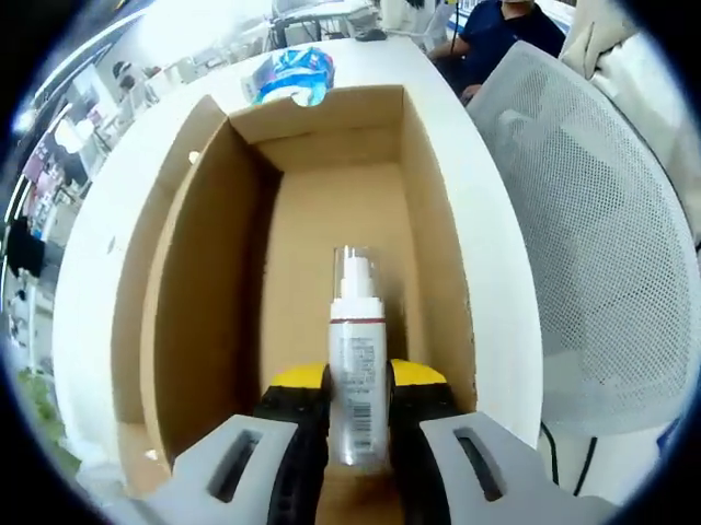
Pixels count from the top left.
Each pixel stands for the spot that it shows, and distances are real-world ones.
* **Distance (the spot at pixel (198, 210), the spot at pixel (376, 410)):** 15.9 centimeters
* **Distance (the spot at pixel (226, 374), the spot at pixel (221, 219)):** 11.7 centimeters
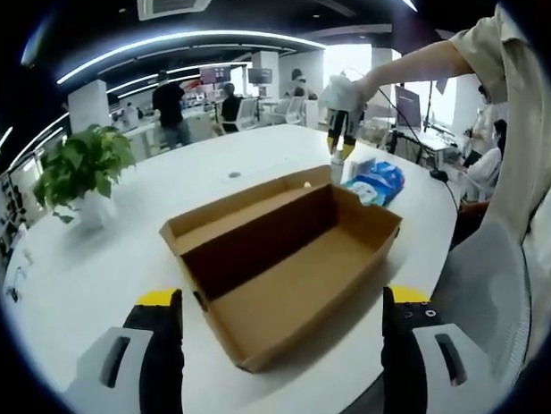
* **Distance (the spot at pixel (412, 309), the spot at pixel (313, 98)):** 525.8 centimeters
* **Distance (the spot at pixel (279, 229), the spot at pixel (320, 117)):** 474.3 centimeters
